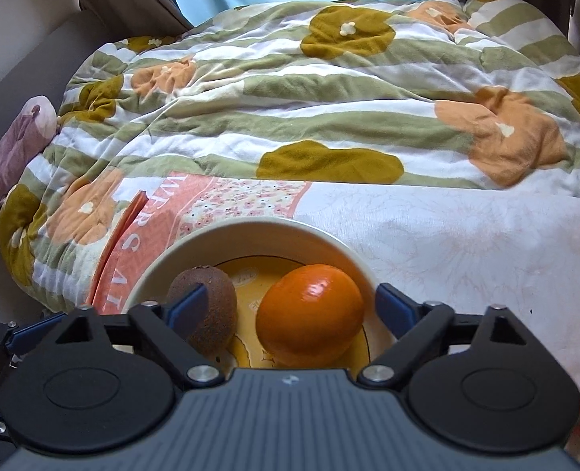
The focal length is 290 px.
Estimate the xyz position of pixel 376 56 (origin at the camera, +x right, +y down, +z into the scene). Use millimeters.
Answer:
(199, -405, 570)

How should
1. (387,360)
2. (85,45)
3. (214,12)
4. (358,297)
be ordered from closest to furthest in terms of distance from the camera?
(387,360) → (358,297) → (85,45) → (214,12)

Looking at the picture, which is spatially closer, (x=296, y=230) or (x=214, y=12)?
(x=296, y=230)

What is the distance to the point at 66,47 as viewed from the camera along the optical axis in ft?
2.649

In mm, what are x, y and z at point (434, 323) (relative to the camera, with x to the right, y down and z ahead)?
(44, 27, 80)

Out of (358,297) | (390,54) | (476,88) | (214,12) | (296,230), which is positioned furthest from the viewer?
(214,12)

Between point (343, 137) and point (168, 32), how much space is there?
1.164m

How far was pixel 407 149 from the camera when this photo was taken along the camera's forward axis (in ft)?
1.514

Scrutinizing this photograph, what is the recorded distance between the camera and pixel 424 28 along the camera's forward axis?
53.0 cm

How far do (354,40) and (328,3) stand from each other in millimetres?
235

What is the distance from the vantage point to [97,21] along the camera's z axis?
3.015ft

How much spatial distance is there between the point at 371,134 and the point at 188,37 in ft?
3.160

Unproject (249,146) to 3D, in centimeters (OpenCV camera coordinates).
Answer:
(-8.2, -17.8, 57.8)

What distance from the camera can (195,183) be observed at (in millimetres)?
325

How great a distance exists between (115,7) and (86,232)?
1.132m

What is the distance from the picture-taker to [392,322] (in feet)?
0.380

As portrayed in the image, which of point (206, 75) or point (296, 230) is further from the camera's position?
point (206, 75)

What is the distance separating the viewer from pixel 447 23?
63.3cm

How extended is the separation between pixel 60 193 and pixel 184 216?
66.9 cm

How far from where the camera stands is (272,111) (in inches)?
24.15

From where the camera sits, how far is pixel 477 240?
192 mm

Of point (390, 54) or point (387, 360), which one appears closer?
point (387, 360)

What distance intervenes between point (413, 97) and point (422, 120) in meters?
0.106
